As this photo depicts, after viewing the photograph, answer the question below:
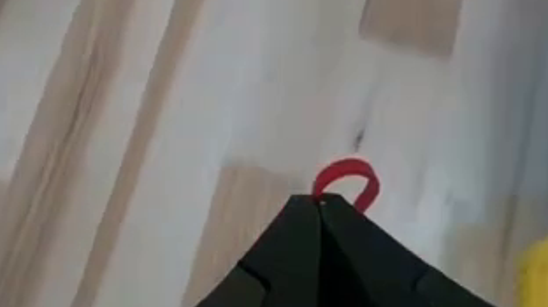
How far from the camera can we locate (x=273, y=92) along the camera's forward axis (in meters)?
0.264

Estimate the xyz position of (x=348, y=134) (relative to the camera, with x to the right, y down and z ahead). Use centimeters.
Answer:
(3.4, -0.9, 26.4)

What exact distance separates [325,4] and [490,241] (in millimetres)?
134

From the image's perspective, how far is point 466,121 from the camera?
27.0cm

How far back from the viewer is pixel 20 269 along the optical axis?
24.1cm

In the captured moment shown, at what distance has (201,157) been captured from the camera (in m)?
0.256

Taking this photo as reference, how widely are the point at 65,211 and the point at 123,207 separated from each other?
0.025m

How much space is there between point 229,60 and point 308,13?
4.5 cm

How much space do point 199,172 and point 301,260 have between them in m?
0.181

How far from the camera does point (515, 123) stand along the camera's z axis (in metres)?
0.271

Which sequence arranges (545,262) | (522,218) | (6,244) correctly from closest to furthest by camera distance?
(545,262)
(6,244)
(522,218)

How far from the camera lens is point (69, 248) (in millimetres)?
245

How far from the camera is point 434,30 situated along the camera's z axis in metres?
0.275

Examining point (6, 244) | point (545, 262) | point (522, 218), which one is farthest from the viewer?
point (522, 218)

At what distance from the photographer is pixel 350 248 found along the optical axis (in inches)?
3.20

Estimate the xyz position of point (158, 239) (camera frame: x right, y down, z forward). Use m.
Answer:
(-0.050, 0.037, 0.249)

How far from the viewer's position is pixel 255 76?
26.4 cm

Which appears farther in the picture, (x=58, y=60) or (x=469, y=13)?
(x=469, y=13)

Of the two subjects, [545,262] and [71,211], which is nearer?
[545,262]

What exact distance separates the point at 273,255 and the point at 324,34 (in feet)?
0.676

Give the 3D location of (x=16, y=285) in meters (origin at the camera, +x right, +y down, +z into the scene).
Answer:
(-0.109, 0.055, 0.240)

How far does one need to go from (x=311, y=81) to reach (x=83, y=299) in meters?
0.139
